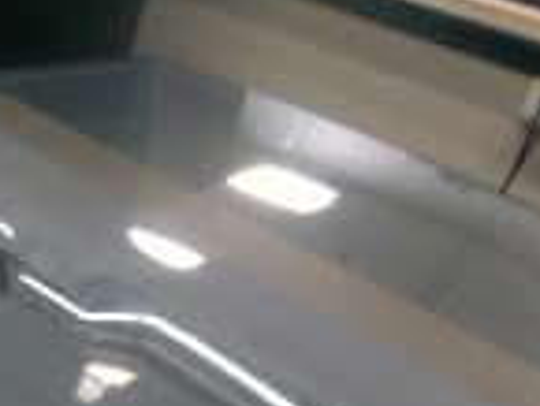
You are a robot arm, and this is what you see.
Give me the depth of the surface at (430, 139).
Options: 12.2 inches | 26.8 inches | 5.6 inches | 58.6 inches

58.6 inches

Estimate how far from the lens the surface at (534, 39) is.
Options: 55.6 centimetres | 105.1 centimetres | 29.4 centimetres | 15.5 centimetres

105.1 centimetres

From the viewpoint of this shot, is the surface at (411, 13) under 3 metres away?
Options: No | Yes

Yes

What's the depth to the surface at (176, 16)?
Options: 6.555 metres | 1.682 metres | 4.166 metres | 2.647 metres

1.682 metres

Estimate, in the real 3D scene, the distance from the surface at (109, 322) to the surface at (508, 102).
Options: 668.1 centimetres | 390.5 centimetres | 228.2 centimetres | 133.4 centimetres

133.4 centimetres

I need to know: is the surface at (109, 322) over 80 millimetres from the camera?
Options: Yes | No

Yes

